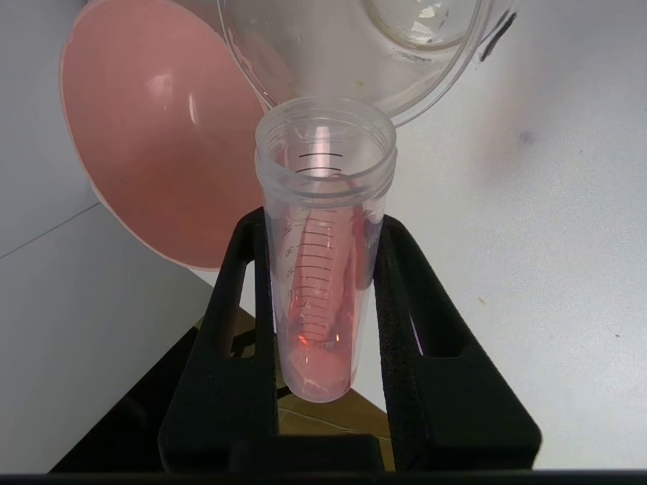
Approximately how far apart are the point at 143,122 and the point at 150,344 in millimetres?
531

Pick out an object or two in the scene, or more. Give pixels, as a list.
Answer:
- clear red-pigment test tube [323,269]

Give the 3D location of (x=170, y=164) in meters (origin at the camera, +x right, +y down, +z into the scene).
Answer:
(-0.104, -0.053, 0.288)

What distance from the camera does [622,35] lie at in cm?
18.3

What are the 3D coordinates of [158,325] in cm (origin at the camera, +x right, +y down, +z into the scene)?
(-27.1, 13.5, 69.1)

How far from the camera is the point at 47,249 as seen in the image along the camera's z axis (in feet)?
1.26

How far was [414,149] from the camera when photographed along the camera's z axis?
245mm

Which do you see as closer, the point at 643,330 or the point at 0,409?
the point at 643,330

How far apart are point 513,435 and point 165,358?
1.02 metres

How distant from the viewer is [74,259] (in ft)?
1.40

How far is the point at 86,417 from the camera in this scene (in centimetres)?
62.7

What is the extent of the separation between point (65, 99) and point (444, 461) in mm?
261

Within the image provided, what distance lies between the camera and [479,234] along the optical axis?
0.25 m

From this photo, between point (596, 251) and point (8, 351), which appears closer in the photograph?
point (596, 251)

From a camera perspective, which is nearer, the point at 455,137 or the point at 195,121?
the point at 455,137

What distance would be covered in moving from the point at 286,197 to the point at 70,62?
199mm

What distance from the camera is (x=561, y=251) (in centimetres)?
23.8

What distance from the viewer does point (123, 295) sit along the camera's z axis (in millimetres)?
550
